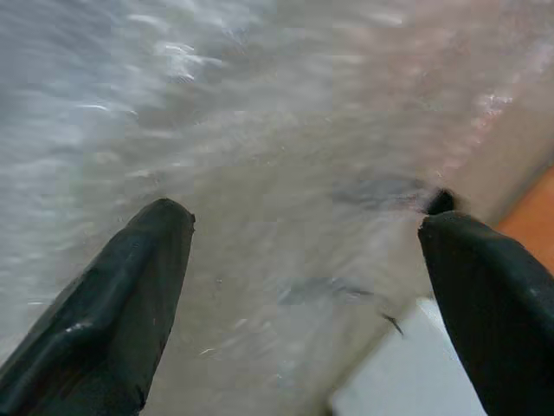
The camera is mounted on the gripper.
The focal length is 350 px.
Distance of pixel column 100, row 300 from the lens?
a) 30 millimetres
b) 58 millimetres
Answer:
b
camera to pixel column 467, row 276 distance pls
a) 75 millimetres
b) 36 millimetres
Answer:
a
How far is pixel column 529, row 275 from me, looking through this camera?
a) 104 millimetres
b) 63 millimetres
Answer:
b
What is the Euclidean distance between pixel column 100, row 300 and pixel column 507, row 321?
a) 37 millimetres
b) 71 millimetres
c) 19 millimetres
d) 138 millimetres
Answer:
b
